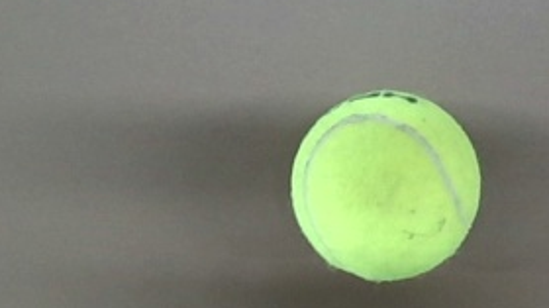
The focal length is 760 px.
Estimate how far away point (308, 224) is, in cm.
25.7
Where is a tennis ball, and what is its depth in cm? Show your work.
Pixel: (387, 171)
Opposite edges: (386, 91), (386, 279)
Apparent size = 279 - 91 = 188 px
Actual size ≈ 6.4 cm
Depth = focal length * actual size / apparent size = 760 * 6.4 / 188 = 25.9 cm
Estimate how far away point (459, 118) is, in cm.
29.3
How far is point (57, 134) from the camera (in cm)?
29.7
